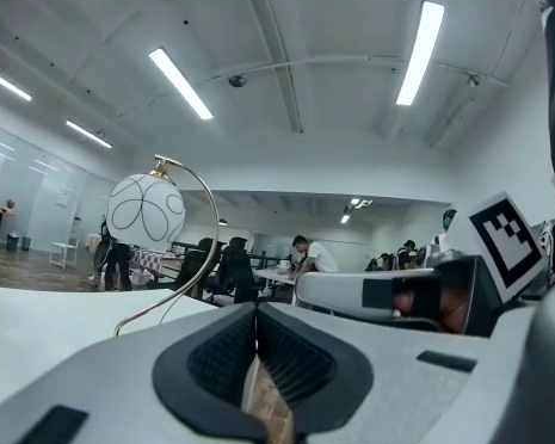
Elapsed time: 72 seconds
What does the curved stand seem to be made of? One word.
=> Metal
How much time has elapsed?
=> 72 seconds
closest to cam between the globe at (146, 208) and pixel (413, 229)? Answer in JSON.
=> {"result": "globe at (146, 208)"}
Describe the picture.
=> A gripper's camera looks past its dark jaws at a white ball-shaped ornament hanging from a curved gold stand on a white table, in a large room with people and desks behind.
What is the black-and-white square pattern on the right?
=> It is a fiducial marker, like an ArUco tag.
